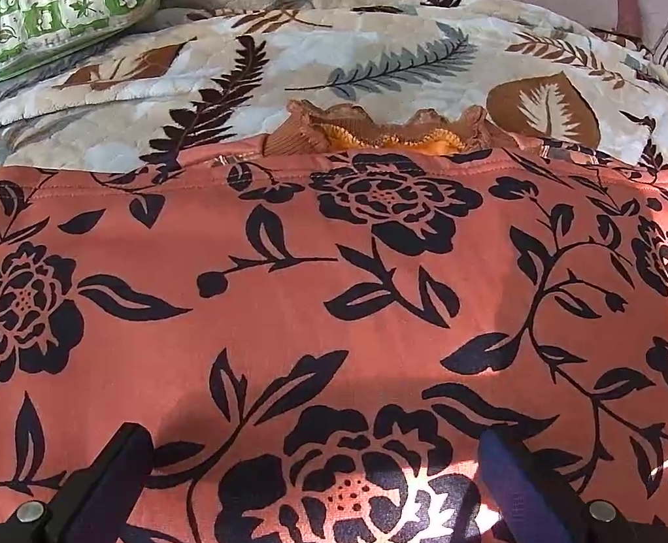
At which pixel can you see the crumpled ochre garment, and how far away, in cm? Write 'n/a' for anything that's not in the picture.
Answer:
x=380, y=132, 23cm
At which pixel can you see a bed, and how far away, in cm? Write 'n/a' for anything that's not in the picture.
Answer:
x=380, y=53, 34cm
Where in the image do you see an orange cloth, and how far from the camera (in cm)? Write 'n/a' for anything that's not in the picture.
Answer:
x=327, y=289, 14cm
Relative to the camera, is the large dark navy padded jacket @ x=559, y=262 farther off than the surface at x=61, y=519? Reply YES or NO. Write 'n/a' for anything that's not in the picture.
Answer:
n/a
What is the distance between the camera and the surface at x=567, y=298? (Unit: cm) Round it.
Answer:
15cm
